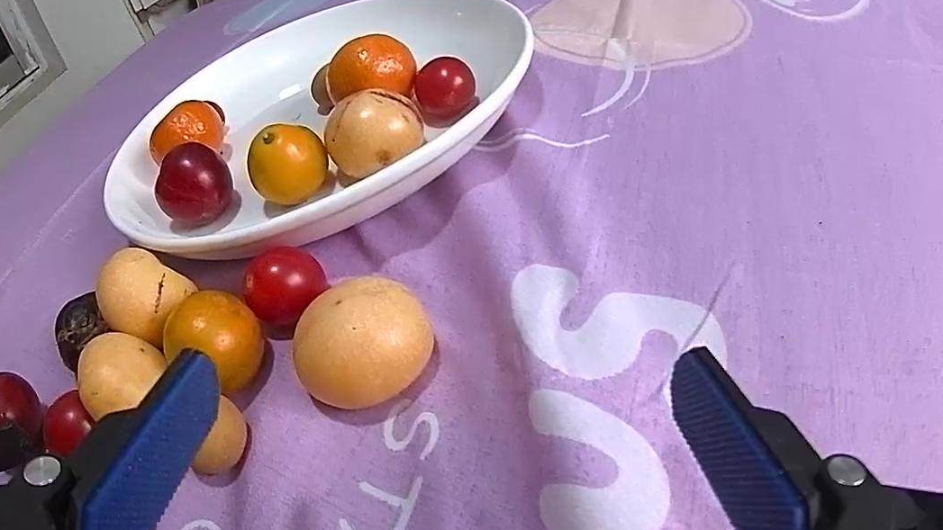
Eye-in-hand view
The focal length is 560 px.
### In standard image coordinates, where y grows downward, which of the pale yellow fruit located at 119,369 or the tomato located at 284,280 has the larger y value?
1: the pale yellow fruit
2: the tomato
1

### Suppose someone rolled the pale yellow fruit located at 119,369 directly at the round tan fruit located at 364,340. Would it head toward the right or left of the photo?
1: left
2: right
2

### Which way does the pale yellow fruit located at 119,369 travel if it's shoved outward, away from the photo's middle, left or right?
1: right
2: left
2

